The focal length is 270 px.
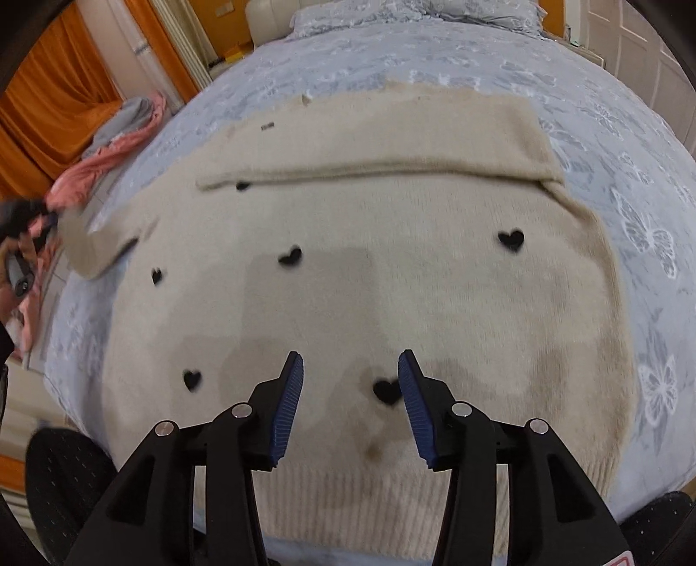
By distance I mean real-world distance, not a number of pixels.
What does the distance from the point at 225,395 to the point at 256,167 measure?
250mm

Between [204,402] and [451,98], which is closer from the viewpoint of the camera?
[204,402]

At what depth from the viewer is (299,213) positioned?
8.89 inches

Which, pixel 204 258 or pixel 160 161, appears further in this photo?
pixel 160 161

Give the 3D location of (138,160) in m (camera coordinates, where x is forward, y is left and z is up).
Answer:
(0.523, 0.606, 0.382)

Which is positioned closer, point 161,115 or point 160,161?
point 160,161

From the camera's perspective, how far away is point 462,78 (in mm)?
325

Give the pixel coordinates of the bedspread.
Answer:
(631, 182)

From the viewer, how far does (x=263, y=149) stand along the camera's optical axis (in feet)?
0.992

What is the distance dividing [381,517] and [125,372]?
26.3cm

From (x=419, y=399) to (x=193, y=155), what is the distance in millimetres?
487

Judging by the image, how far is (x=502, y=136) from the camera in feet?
0.733

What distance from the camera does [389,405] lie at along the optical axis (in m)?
0.144

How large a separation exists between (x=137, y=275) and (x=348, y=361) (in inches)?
10.65

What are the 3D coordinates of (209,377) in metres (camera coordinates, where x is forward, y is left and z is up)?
(0.177, 0.105, -0.063)

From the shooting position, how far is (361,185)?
0.225 m

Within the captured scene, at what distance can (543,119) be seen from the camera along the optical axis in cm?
24.2

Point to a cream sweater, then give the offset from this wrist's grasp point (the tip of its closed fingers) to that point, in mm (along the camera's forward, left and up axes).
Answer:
(370,271), offset (55, -13, 52)

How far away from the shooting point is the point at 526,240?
0.539ft
